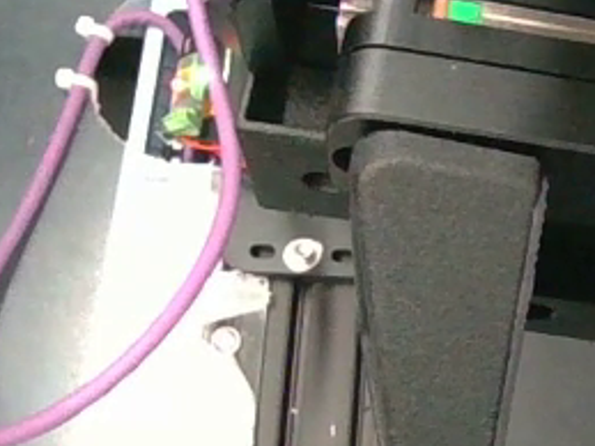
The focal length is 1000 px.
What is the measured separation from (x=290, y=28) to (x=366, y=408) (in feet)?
1.05

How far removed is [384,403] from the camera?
11.3cm

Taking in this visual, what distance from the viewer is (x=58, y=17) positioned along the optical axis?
0.51 m

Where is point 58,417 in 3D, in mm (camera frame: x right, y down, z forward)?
(-87, 74, 409)

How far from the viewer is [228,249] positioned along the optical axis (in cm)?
45.3

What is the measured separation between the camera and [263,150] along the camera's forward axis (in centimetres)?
13.9

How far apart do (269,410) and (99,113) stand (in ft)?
0.53

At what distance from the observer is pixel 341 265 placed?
445 millimetres

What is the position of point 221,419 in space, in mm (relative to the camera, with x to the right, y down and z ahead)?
(-29, 82, 432)

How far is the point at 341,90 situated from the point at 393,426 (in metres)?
0.04

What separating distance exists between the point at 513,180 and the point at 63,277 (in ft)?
1.24

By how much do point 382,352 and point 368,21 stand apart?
3.8cm

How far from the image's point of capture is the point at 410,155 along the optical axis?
0.353 feet

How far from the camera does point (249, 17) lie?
0.12 metres

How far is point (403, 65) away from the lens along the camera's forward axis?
11.1 centimetres

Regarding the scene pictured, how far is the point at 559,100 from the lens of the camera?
108 millimetres

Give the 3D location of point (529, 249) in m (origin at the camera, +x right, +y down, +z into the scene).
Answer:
(0.025, 0.003, 0.106)
